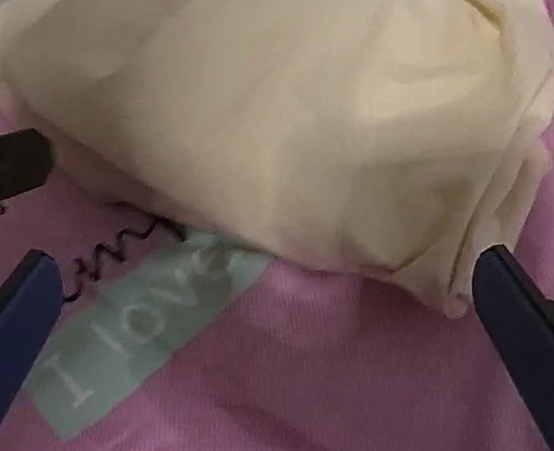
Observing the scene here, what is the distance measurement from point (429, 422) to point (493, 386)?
1.11 inches

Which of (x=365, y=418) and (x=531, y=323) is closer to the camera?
(x=531, y=323)

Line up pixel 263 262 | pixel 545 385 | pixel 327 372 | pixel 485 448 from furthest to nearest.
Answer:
pixel 263 262
pixel 327 372
pixel 485 448
pixel 545 385

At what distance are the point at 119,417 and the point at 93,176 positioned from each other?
5.34 inches

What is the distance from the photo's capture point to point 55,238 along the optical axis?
0.264m

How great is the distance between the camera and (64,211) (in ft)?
0.906

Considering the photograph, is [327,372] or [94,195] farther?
[94,195]

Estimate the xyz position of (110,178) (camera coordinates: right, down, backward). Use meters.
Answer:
(-0.088, -0.023, -0.266)

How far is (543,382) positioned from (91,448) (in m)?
0.174

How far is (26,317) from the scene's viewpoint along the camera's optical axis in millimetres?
96

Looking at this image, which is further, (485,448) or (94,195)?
(94,195)

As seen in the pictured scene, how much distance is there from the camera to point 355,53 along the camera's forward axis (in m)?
0.225

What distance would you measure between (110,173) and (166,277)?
6.6cm

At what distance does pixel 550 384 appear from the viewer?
0.084 metres

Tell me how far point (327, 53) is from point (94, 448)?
7.90 inches

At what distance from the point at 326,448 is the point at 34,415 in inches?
4.86

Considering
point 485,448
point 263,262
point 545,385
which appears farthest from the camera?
point 263,262

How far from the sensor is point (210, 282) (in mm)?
242

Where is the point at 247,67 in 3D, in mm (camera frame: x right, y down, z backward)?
(-13, -72, -231)

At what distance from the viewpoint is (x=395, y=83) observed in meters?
0.219

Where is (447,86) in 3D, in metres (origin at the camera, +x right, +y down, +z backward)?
(0.076, -0.059, -0.214)

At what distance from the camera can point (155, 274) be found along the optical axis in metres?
0.246

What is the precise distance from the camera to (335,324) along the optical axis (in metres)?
0.220
